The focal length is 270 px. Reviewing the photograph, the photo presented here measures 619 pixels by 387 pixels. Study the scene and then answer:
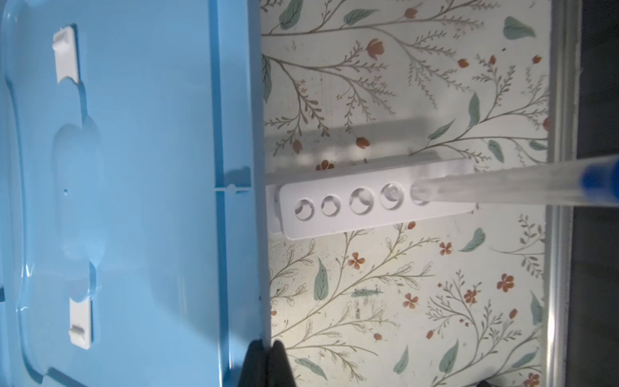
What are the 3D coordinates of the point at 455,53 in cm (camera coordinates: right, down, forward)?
(12.3, -11.3, 26.1)

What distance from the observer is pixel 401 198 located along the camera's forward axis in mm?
203

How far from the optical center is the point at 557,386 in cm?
34.6

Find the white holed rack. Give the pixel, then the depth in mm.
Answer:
(337, 221), 191 mm

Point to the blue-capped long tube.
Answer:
(513,188)

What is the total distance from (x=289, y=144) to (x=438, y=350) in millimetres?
225

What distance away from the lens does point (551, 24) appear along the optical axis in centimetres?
28.2

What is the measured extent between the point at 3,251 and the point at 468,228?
1.176 feet

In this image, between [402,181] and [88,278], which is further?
[402,181]

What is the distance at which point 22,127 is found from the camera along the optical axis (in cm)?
13.3

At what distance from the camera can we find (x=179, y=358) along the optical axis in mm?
105

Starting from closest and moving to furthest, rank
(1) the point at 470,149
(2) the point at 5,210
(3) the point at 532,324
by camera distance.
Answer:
(2) the point at 5,210
(1) the point at 470,149
(3) the point at 532,324

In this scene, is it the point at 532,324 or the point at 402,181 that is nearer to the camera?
the point at 402,181

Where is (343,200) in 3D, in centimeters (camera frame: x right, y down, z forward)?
(2.1, 0.4, 19.2)

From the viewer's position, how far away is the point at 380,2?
0.799 ft

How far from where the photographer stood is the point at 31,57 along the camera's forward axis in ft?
0.427

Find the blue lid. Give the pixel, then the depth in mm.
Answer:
[129, 167], 108 mm

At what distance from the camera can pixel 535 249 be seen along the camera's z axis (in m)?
0.287

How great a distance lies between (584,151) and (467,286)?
20.5 cm

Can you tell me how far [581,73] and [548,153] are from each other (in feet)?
0.361
